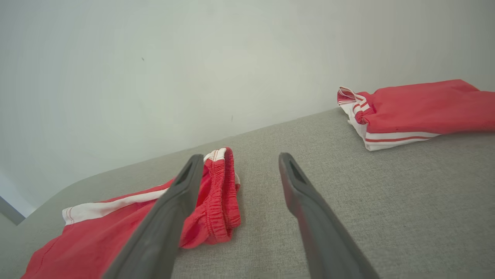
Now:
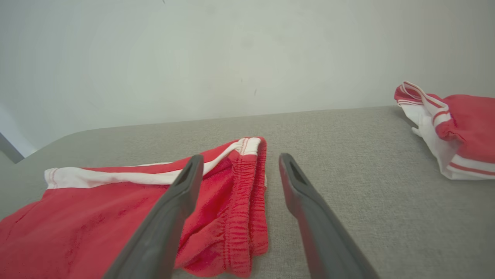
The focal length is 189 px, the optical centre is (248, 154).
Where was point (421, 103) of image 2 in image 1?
[354, 100]
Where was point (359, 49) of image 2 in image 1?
[307, 67]
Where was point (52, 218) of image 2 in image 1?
[75, 244]
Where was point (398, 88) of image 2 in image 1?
[338, 92]
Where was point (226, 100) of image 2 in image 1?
[208, 128]
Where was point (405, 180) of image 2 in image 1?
[340, 159]
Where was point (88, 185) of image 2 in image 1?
[100, 214]
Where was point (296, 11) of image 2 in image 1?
[250, 48]
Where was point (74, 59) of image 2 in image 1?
[69, 117]
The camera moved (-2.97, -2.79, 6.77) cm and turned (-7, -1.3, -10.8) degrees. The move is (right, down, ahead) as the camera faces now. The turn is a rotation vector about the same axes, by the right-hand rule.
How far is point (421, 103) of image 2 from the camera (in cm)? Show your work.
Match in image 1: (354, 100)
Lens distortion: too large to triangulate
Depth by eye ≈ 28.2 cm
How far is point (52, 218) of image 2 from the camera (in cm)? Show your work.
Match in image 1: (75, 244)
Lens distortion: too large to triangulate
Depth by eye ≈ 21.5 cm
